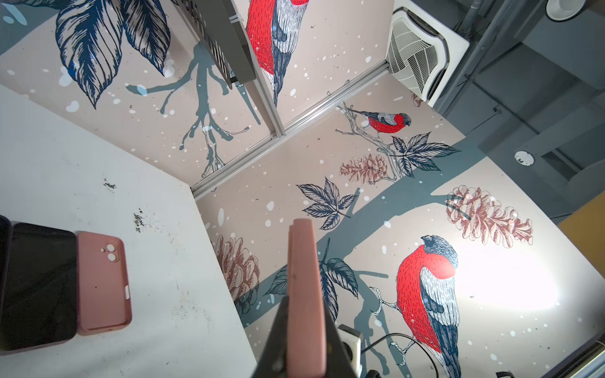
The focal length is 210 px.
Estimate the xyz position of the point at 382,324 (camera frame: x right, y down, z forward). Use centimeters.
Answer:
(23.7, 38.4, 62.4)

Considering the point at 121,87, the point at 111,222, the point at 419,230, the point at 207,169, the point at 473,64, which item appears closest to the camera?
the point at 111,222

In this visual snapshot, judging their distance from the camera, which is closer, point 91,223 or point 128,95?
point 91,223

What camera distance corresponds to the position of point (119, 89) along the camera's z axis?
487 millimetres

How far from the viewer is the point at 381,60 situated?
0.902 meters

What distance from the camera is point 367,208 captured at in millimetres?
730

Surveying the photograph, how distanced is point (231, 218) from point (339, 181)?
1.416ft

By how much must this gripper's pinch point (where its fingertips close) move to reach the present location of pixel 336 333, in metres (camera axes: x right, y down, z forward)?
(0.013, -0.004, -0.023)

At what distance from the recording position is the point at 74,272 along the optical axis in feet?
0.993

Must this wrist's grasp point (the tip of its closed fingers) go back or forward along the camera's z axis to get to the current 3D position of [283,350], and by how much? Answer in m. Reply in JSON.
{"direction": "back", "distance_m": 0.030}

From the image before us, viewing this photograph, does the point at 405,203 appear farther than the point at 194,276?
Yes

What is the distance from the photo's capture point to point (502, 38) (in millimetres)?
1726

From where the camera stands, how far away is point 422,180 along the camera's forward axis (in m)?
0.721

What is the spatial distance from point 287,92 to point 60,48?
1.787 feet

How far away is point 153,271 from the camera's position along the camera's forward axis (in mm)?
445

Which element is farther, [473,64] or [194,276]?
[473,64]

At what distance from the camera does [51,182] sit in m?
0.352

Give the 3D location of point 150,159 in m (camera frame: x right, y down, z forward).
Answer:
(-0.471, -0.072, 0.664)

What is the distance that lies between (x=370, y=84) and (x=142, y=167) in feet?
2.868

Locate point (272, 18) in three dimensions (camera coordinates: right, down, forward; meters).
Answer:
(-0.074, -0.402, 0.553)

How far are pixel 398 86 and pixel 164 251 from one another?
3.156ft

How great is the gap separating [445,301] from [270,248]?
0.556 m

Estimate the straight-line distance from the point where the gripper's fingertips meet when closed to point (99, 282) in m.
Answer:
0.406

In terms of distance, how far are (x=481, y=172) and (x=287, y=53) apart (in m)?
0.714

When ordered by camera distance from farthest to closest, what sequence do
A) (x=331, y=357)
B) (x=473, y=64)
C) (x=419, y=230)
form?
1. (x=473, y=64)
2. (x=419, y=230)
3. (x=331, y=357)

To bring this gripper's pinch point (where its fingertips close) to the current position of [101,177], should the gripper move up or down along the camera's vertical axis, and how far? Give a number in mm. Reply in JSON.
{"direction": "up", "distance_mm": 64}
